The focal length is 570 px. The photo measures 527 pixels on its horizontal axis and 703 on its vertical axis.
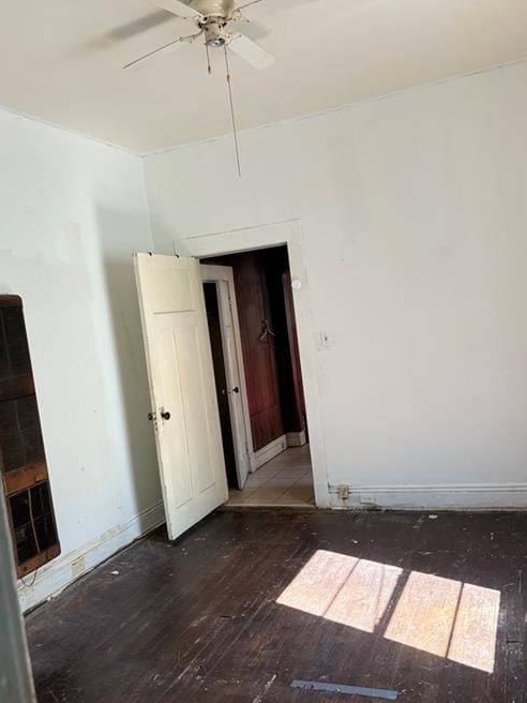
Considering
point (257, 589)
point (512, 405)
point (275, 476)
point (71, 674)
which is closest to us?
point (71, 674)

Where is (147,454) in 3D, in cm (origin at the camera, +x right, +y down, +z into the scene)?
(-88, 78, 431)

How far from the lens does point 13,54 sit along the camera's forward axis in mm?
2692

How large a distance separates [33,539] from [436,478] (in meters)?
2.64

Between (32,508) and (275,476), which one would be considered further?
(275,476)

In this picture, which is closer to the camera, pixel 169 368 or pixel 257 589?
pixel 257 589

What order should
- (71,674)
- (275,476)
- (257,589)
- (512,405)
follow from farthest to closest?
1. (275,476)
2. (512,405)
3. (257,589)
4. (71,674)

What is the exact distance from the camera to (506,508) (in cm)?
385

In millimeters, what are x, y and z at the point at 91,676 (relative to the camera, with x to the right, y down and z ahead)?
(-771, 1458, 2551)

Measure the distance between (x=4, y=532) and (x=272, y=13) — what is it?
2.40m

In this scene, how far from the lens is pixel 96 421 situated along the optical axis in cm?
383

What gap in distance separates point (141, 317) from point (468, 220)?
2261 millimetres

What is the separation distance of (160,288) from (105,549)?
1799 millimetres

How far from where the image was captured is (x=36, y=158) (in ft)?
11.6

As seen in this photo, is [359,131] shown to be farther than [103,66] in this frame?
Yes

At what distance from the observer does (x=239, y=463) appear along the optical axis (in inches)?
208

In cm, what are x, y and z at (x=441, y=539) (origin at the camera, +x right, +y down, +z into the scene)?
(111, 117, 353)

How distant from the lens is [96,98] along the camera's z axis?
3313 mm

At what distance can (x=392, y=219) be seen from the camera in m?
3.95

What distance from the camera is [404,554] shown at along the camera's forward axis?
3.40m

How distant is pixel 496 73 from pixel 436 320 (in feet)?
5.21

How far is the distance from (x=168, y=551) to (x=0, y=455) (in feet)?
4.54

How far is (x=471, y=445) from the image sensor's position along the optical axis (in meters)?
3.90
